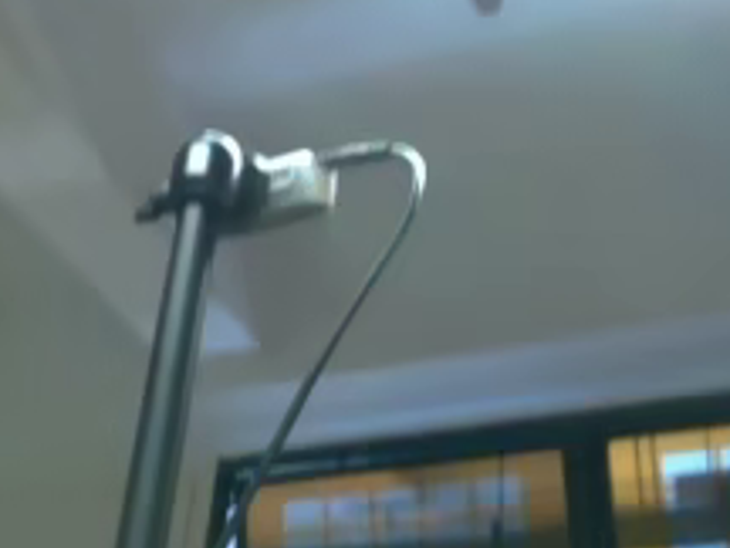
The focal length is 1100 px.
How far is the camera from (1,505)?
13.719 feet

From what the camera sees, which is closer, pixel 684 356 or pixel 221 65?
pixel 221 65

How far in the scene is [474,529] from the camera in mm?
3547

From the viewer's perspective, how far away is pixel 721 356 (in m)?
3.271

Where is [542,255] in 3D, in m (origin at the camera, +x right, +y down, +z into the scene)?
(0.492, -0.047, 3.106)

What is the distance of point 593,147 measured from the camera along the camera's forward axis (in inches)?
110.79

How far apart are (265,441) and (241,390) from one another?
0.967 ft

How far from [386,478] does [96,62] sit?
176.7 cm

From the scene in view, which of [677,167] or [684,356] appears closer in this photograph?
[677,167]

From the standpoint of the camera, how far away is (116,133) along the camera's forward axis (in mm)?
2960

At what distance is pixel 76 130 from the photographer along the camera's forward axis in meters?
2.957

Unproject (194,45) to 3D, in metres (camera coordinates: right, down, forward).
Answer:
(-0.422, -0.558, 2.724)

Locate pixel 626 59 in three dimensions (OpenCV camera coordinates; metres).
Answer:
(0.602, -0.491, 2.607)

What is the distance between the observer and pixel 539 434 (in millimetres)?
3639

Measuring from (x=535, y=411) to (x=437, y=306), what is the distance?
1.831 feet

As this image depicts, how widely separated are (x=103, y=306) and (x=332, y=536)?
3.691ft

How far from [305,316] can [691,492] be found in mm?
1288

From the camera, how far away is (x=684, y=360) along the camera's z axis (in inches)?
130.32

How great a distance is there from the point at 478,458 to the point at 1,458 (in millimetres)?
1805

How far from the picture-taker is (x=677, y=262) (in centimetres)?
304.2
